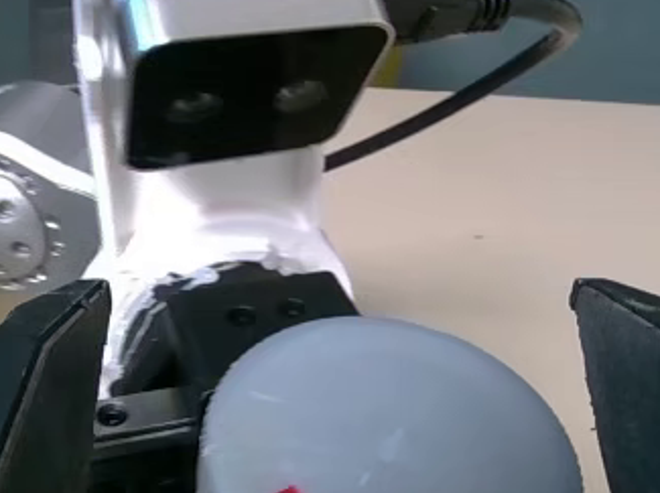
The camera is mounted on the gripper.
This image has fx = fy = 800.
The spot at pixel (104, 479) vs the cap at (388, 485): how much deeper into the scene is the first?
2.6 centimetres
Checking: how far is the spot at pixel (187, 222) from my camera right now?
16.9 centimetres
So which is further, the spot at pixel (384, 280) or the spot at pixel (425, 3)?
the spot at pixel (384, 280)
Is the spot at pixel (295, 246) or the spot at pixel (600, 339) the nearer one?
the spot at pixel (600, 339)
